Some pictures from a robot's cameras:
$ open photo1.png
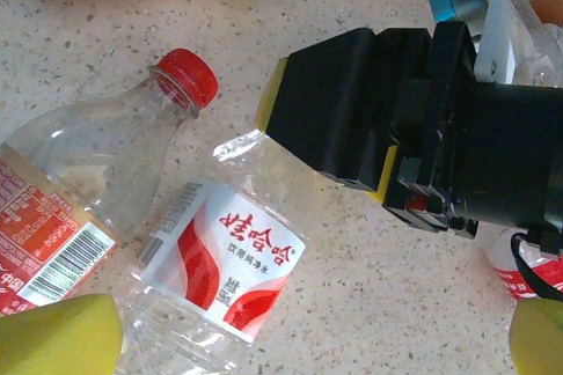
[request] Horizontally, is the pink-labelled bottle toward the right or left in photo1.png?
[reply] left
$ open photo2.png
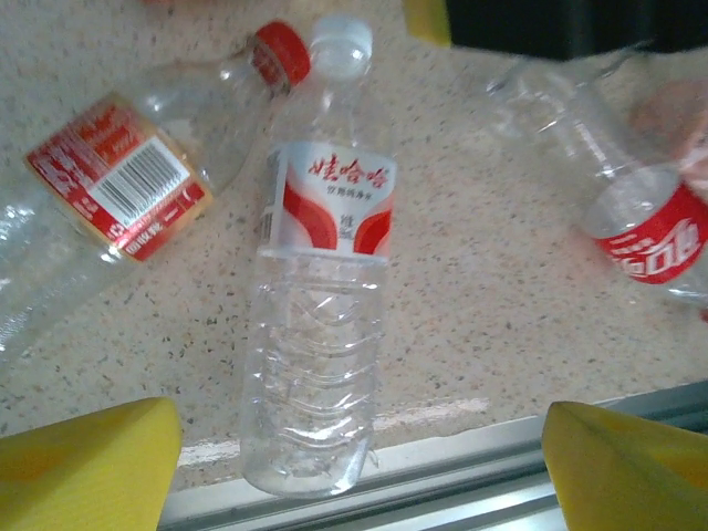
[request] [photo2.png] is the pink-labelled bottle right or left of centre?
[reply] left
